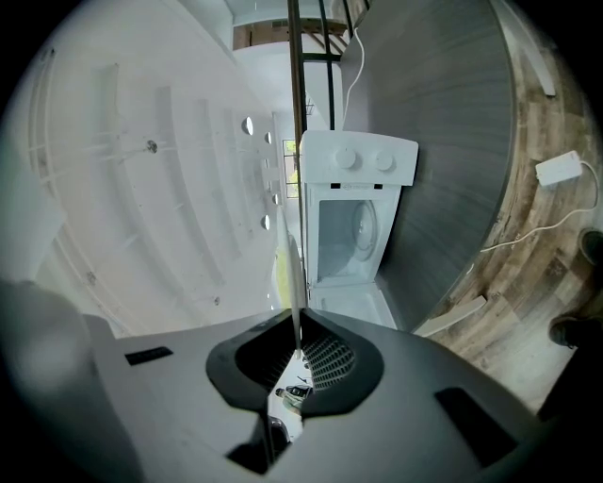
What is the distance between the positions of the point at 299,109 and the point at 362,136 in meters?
0.912

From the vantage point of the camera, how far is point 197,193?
3.373 m

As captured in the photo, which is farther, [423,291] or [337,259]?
[337,259]

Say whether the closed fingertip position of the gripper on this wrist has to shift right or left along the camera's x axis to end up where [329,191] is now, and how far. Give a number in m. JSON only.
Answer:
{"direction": "right", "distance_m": 0.071}

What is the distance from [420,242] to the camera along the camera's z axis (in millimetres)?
277

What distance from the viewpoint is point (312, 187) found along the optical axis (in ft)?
1.001

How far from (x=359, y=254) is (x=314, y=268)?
0.210 m

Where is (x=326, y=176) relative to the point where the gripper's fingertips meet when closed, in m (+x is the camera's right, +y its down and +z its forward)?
(0.057, -0.179, 0.161)

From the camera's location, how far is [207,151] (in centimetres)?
355.7

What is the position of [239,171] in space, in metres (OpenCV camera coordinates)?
(-2.690, -3.028, 5.596)

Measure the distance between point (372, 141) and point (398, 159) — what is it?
0.072m

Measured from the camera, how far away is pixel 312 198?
0.320 metres

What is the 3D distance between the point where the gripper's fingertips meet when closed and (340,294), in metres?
0.394

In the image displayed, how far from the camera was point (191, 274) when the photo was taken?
3.127 metres

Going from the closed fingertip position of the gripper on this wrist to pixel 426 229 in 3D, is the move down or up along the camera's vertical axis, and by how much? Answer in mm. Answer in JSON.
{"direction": "up", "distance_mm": 77}

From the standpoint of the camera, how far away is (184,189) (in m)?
2.883

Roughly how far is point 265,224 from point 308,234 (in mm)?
4809

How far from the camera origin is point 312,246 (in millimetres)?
389

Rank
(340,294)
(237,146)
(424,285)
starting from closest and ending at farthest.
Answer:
(424,285)
(340,294)
(237,146)

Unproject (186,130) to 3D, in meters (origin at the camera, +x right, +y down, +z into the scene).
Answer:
(-3.010, -2.869, 2.543)

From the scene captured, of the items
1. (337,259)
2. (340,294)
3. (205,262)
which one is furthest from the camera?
(205,262)

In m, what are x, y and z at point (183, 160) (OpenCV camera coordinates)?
(-2.981, -2.011, 2.705)

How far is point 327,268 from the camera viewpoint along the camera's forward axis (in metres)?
0.530

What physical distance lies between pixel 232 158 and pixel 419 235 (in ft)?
21.160

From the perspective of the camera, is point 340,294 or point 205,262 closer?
point 340,294

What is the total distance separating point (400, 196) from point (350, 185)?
162 millimetres

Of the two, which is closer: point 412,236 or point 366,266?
point 412,236
